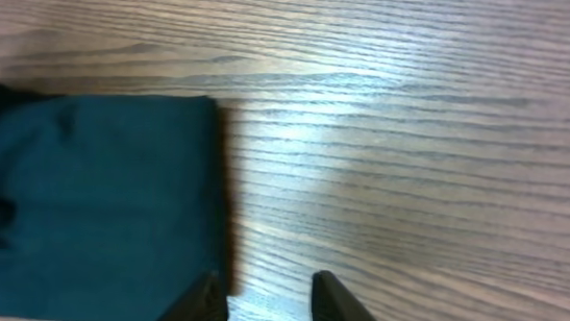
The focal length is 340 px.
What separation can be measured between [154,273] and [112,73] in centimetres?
16.3

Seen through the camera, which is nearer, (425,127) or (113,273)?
(425,127)

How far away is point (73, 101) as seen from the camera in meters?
0.245

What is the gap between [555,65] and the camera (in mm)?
213

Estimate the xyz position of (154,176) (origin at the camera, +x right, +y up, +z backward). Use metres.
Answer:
(-0.095, -0.012, -0.240)

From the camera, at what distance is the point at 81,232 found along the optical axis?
0.840ft

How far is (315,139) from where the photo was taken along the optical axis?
0.798ft

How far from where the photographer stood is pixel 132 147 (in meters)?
0.239

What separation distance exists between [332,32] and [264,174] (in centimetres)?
11.1

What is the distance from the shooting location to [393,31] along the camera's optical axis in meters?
0.227

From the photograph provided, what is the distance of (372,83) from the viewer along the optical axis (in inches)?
9.16

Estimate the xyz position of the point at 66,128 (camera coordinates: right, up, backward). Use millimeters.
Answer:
(-165, 24, -245)

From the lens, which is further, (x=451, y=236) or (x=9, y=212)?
(x=9, y=212)

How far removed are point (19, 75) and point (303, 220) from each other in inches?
10.94

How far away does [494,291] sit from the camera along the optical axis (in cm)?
23.1

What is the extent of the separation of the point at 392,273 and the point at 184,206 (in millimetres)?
155

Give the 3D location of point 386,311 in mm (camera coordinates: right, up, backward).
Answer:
(73, -109, -245)

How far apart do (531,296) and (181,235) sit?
0.240 m

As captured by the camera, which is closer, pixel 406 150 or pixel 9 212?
pixel 406 150

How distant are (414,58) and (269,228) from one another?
155 mm

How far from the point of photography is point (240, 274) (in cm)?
26.4
